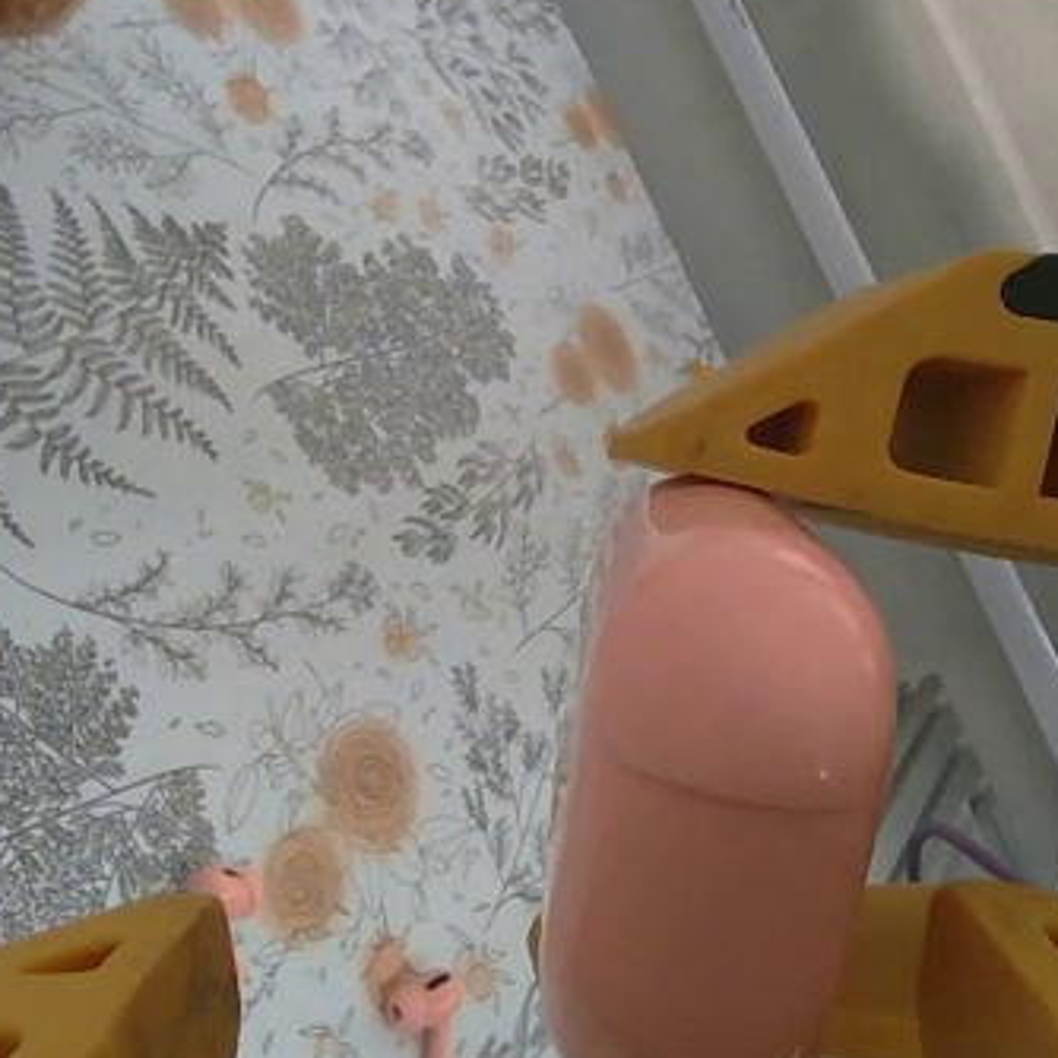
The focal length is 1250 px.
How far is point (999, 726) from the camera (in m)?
0.791
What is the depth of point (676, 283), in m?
0.692
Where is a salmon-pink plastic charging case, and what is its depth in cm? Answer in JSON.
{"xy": [739, 673], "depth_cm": 7.7}
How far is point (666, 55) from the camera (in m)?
0.791
